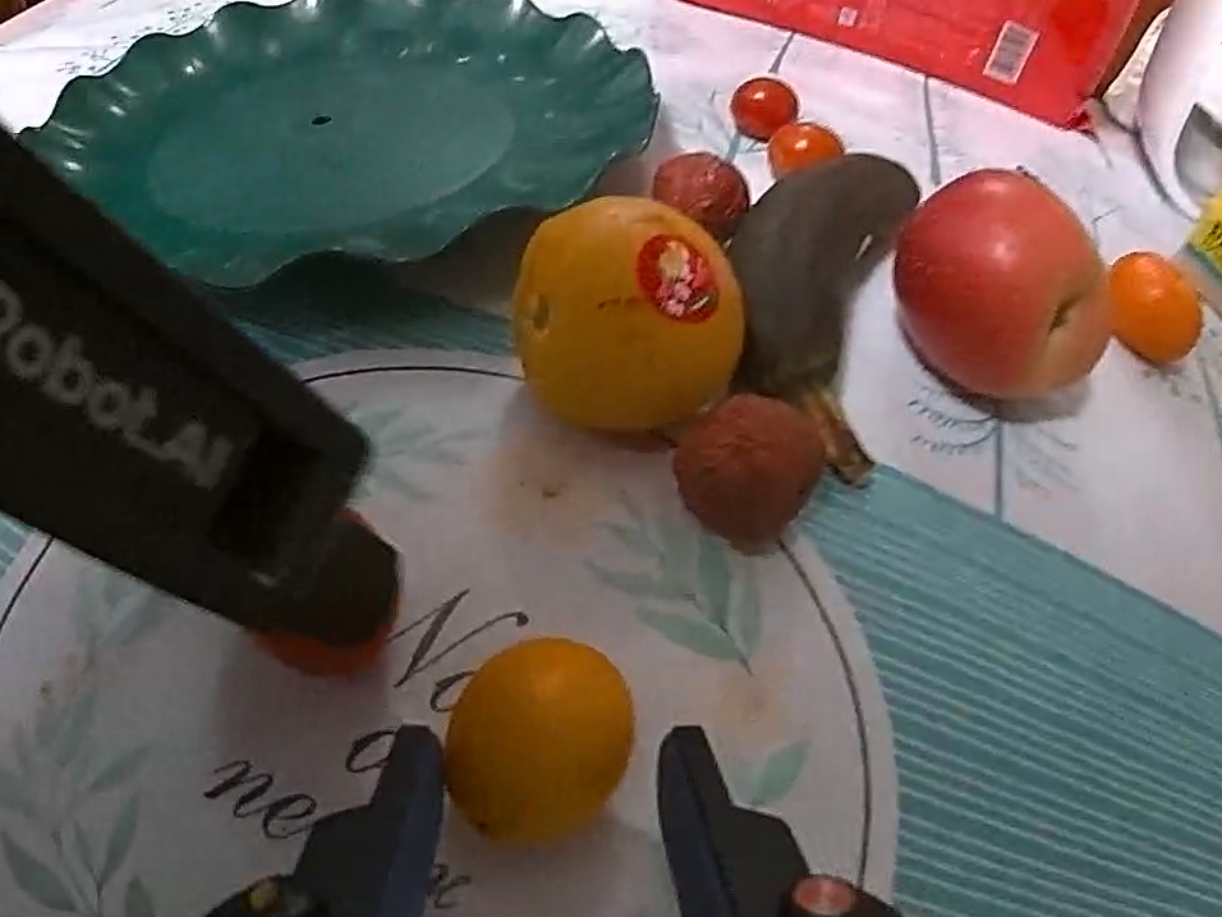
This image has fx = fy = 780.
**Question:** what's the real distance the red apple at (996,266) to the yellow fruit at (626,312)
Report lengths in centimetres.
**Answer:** Approx. 10.5 centimeters

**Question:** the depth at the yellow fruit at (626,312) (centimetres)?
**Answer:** Approx. 15.0 centimeters

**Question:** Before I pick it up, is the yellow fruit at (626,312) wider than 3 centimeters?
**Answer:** Yep

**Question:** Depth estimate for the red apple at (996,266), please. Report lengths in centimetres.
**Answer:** Approx. 16.9 centimeters

